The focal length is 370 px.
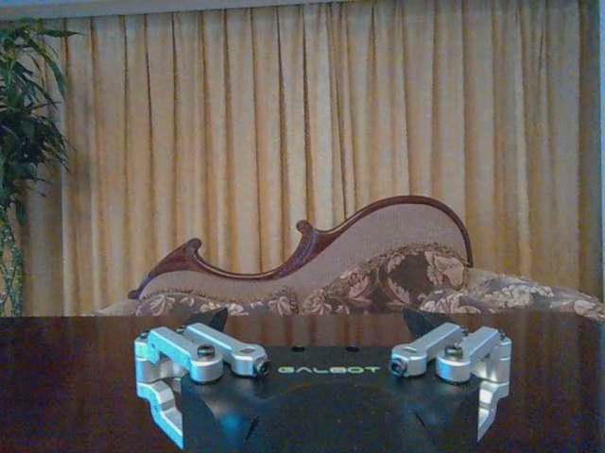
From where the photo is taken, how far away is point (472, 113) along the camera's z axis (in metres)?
2.33

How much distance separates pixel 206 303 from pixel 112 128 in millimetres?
1529

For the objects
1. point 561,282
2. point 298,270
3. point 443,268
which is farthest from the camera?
point 561,282

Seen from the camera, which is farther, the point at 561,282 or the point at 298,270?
the point at 561,282

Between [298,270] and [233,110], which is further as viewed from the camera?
[233,110]

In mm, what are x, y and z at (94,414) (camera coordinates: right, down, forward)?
(-192, 174, 343)

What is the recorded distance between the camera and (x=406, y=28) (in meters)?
2.35

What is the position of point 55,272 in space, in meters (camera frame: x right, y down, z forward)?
(-1.649, 0.293, 2.481)

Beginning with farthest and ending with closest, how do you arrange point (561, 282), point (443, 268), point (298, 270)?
1. point (561, 282)
2. point (298, 270)
3. point (443, 268)

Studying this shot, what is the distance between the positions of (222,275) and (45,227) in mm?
1470

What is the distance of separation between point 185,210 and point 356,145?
3.915ft

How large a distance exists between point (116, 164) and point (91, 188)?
0.23m

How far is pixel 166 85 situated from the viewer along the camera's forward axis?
7.948ft

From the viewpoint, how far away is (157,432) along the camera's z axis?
310mm

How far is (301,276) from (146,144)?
142.9cm

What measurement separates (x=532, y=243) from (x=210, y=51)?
7.862ft

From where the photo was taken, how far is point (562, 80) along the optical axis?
230.3 centimetres

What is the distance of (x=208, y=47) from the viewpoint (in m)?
2.40

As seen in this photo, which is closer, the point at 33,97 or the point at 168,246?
the point at 33,97

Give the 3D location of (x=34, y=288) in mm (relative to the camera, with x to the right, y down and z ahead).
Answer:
(-1796, 403, 2487)

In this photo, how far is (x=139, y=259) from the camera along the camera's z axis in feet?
8.16

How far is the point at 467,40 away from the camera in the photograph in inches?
91.81

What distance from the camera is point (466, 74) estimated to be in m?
2.34
